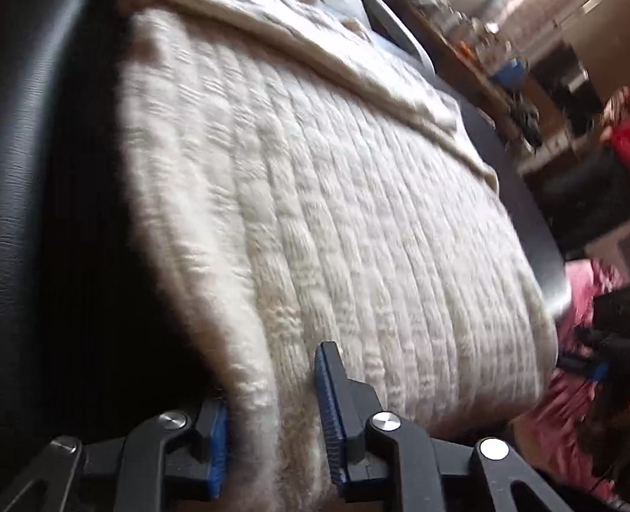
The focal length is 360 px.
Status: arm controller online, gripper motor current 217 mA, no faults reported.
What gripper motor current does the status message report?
217 mA
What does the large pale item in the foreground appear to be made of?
Knitted fabric
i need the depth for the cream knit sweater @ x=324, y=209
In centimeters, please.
~19.9 cm
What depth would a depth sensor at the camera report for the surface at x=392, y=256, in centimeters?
~22.3 cm
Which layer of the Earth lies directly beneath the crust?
The mantle lies directly beneath the Earth's crust.
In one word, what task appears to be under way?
Folding
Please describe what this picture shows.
A gripper with dark jaws and blue inner pads is positioned at the edge of a cream ribbed knit item lying on a black surface, with a cluttered area in the background.
